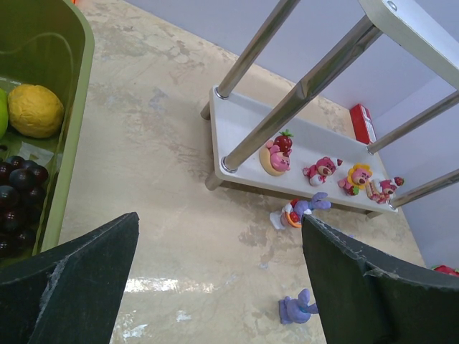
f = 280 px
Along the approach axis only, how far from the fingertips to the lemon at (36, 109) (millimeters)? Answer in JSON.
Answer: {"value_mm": 183}
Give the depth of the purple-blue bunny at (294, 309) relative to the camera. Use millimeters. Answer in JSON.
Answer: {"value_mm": 407}
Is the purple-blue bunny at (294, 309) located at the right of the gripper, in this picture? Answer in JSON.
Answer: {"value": true}
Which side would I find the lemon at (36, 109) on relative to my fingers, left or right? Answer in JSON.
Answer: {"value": "left"}
